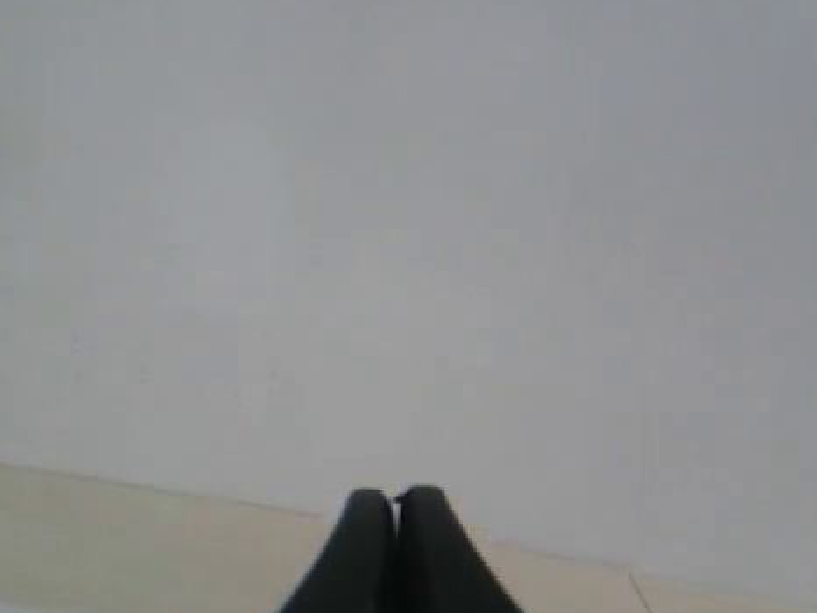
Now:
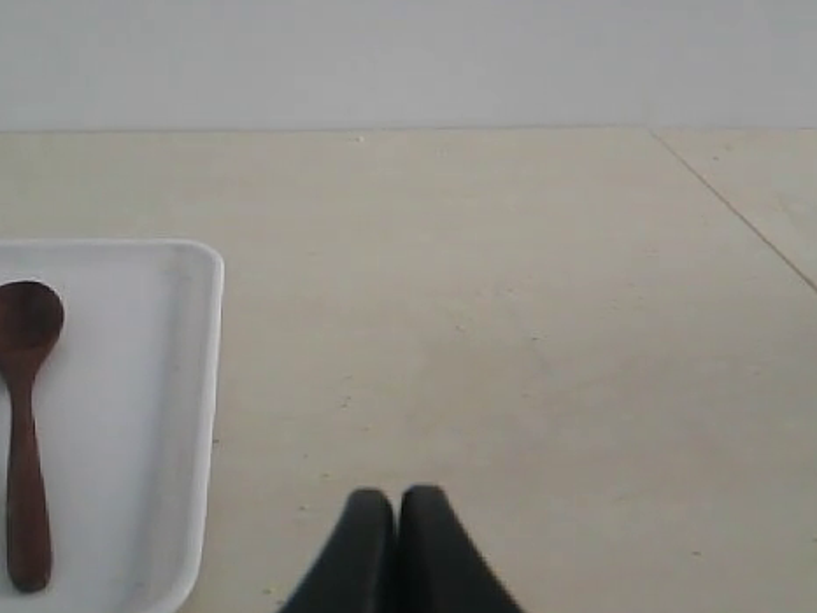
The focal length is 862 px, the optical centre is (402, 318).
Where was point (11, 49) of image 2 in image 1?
[98, 421]
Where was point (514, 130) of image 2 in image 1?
[508, 554]
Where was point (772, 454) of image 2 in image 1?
out of view
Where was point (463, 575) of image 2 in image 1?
on the gripper
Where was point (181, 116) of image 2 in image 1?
[222, 493]
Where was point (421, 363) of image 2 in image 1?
out of view
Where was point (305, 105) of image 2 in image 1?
[330, 503]
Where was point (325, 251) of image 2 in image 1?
out of view
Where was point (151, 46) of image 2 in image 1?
[213, 437]
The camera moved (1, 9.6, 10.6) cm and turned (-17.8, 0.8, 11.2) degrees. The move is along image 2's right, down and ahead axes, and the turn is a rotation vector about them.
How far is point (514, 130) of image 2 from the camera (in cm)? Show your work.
Match in image 1: (508, 554)
Lens distortion: small
Without the rotation = (508, 554) rotated by (17.8, -0.8, -11.2) degrees = (509, 259)
Disparity in y = 259 - 130 = 129 px
Pixels from centre = 259 - 318 = -59 px
Depth = (focal length * move down - pixels from centre * move ahead) / disparity = (862 * 9.6 - (-59) * 10.6) / 129 = (8275.2 - (-625.4)) / 129 = 8900.6 / 129 = 69.0 cm
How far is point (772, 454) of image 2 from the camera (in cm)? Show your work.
Match in image 1: out of view, so can't triangulate
Depth ~ 39.9 cm
